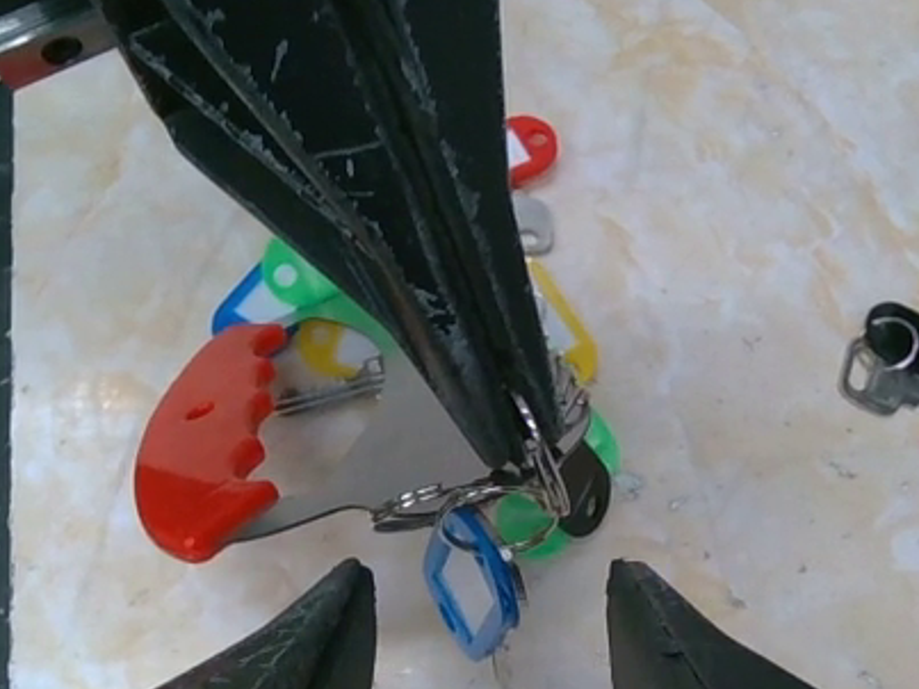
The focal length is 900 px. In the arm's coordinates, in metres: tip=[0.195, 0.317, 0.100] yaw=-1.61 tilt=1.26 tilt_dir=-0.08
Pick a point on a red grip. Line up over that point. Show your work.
Red grip: pixel (197, 455)
Going straight down, the gripper lands at: (449, 666)
Error right in the picture ≈ -0.058 m
Error up in the picture ≈ 0.033 m
Picture right, in the arm's axes = (cos(yaw), sin(yaw)) = (cos(-1.61), sin(-1.61)) = (-0.039, -0.999)
Picture up, in the arm's axes = (-sin(yaw), cos(yaw)) = (0.999, -0.039)
Move = error right · picture right + error up · picture up = -0.058 · (-0.039, -0.999) + 0.033 · (0.999, -0.039) = (0.035, 0.057) m
New position = tip + move = (0.195, 0.317) + (0.035, 0.057) = (0.230, 0.374) m
Distance to move = √(0.035² + 0.057²) = 0.067 m
Lined up before moving (within 0.02 m)? 0.067 ≥ 0.02, so no
